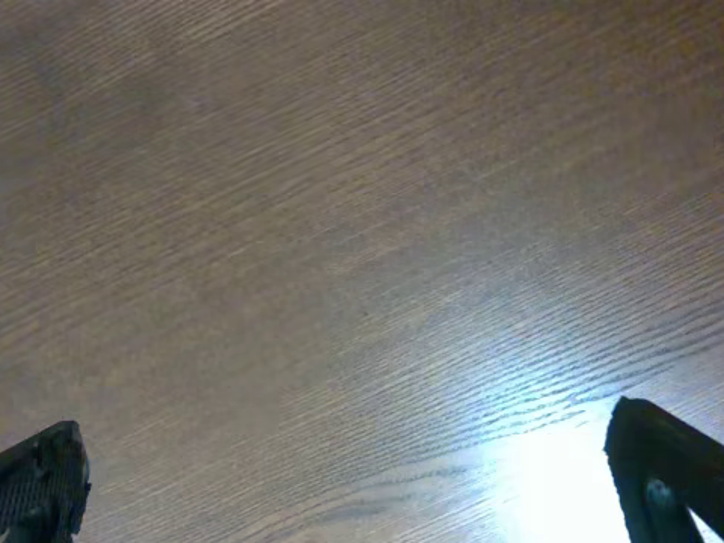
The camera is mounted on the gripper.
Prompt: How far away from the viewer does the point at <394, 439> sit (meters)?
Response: The camera is 0.277 m from the point at <394, 439>.

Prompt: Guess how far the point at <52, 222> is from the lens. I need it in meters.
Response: That's 0.244 m.

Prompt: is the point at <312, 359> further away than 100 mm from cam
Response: yep

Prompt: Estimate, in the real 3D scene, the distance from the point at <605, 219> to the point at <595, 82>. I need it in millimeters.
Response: Somewhere around 75 mm.

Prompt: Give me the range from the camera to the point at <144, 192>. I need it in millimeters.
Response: I'd estimate 248 mm.

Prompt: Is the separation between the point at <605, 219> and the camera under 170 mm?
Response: nope

